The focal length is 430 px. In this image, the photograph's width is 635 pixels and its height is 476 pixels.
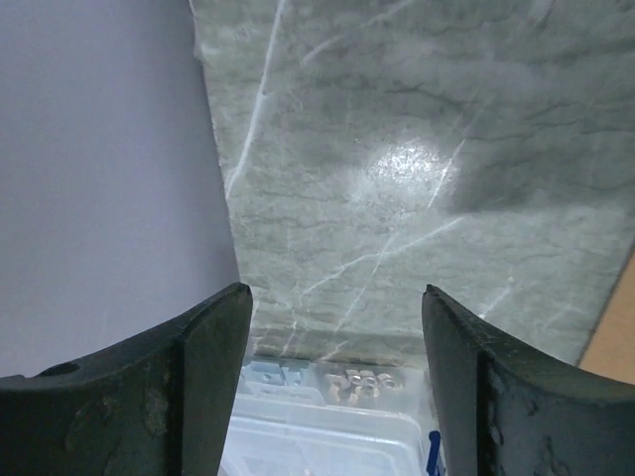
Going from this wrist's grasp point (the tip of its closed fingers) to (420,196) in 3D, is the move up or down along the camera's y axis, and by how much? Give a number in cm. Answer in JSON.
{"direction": "up", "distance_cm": 3.5}

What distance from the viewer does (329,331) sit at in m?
0.232

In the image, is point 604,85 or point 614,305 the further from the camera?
point 614,305

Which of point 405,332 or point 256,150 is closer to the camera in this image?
point 256,150

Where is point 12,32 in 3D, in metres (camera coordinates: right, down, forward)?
(-0.087, -0.059, 0.130)

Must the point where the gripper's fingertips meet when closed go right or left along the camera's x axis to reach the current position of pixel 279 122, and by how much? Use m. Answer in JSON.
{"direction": "left", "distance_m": 0.021}

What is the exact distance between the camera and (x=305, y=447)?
22.3 centimetres

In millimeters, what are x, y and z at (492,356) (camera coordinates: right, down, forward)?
(34, 23, 80)

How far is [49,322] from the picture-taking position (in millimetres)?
164

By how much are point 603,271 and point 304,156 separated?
126mm

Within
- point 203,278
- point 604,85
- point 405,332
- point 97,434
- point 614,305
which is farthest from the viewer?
point 203,278

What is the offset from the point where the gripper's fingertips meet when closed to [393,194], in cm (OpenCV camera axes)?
(2.4, -3.6, 2.0)

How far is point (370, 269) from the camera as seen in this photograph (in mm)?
196

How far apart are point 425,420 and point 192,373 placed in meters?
0.179

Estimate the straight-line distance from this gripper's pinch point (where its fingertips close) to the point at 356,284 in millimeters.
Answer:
57

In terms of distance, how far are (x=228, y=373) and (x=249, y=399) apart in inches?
4.71

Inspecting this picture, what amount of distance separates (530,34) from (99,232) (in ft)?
0.550

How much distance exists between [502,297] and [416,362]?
0.066 m

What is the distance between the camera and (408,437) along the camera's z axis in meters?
0.195

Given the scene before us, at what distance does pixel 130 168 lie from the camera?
0.586 feet

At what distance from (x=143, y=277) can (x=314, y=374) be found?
10.9 centimetres

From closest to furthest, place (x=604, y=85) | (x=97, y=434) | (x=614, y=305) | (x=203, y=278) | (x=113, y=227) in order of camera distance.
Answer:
(x=97, y=434)
(x=604, y=85)
(x=614, y=305)
(x=113, y=227)
(x=203, y=278)

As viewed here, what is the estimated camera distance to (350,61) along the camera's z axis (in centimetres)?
14.6

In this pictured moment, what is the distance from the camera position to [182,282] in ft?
0.773

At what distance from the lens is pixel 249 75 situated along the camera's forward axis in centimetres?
16.3

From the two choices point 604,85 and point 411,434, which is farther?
point 411,434

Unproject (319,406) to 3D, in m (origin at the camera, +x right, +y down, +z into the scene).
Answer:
(0.002, 0.085, 0.216)
